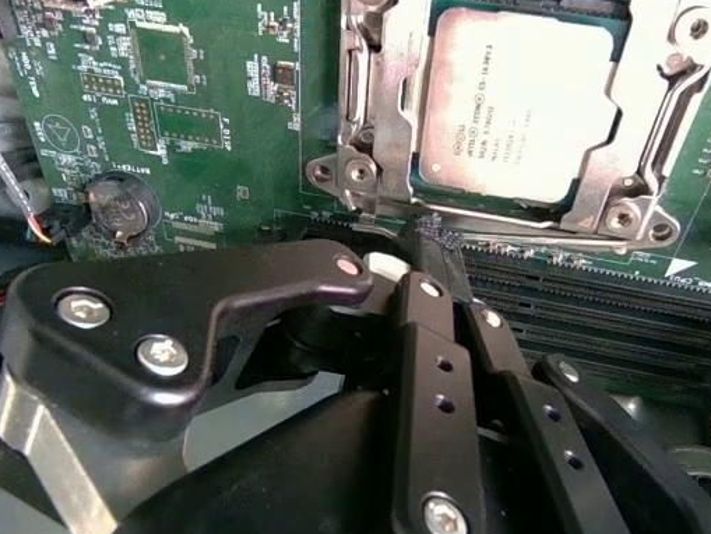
How much farther than the spot at pixel (437,199) is the spot at pixel (129,241) from the camera? Round it. roughly 0.03 m
How far is the cpu cover at (368,105) from me, looking through this camera? Round it. roughly 0.14 m
I want to know how far the spot at pixel (565,42) is from the camera. Round it. roughly 0.12 m
Tell me how far into the scene the spot at pixel (355,319) sits, measured from the camera. Round it. roughly 0.11 m
Farther one, the spot at pixel (460,269) or the spot at pixel (55,457)? the spot at pixel (460,269)
